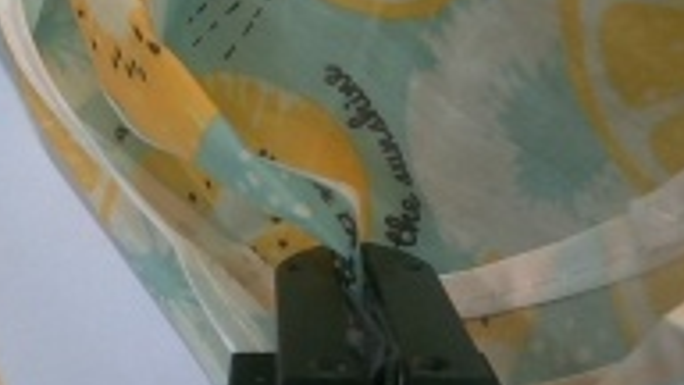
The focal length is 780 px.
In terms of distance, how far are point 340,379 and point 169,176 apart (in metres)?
0.071

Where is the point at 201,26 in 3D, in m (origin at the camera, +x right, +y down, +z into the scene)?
(-0.032, -0.037, 0.174)

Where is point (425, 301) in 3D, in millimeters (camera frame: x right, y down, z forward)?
(10, 13, 91)

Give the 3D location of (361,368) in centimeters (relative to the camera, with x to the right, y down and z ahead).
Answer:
(0.2, 1.8, 7.9)

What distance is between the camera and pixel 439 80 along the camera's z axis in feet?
0.500

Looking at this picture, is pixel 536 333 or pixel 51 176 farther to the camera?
pixel 51 176

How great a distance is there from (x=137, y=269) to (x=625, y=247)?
0.089 meters

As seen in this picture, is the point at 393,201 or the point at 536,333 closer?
the point at 536,333

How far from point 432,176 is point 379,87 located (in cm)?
2.3

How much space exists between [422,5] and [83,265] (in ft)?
0.280

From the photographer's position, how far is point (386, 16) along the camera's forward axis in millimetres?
163

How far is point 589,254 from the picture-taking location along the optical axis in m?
0.125

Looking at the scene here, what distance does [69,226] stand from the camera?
0.519 feet

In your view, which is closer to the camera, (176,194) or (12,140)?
(176,194)

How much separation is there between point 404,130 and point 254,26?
0.045 meters

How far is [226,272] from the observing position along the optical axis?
0.124m

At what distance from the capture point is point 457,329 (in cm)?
8.5

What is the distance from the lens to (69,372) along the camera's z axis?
14.3 centimetres

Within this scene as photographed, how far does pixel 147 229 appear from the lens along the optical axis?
0.149 m

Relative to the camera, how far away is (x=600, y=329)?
0.120 meters
